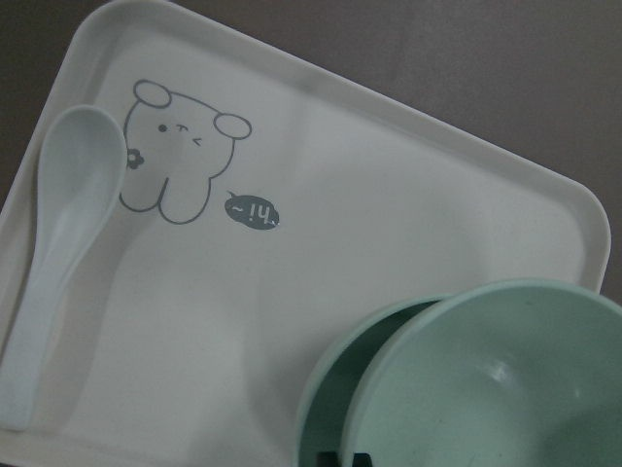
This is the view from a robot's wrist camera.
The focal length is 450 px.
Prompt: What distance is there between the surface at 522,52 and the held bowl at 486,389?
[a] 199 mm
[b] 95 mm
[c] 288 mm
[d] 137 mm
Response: a

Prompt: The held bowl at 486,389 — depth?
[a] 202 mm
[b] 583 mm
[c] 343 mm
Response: a

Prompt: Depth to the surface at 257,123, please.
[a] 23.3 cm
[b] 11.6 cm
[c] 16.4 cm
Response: a

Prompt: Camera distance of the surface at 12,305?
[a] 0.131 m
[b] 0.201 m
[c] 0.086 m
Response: b

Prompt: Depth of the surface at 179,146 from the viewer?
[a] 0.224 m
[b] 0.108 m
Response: a

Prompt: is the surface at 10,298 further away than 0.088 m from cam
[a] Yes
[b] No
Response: a

